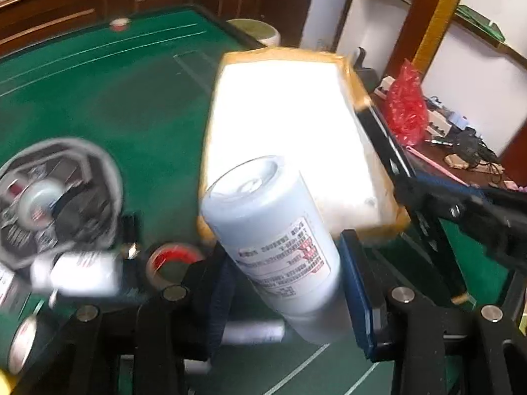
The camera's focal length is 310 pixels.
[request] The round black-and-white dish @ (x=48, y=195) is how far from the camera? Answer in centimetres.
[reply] 25 centimetres
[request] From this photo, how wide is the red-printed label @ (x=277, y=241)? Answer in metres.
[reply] 0.02 metres
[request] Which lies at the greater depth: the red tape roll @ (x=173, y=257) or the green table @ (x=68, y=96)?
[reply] The green table
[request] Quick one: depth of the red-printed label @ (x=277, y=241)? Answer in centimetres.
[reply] 8 centimetres
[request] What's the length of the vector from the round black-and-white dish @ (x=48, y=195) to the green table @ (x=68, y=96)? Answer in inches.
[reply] 7 inches
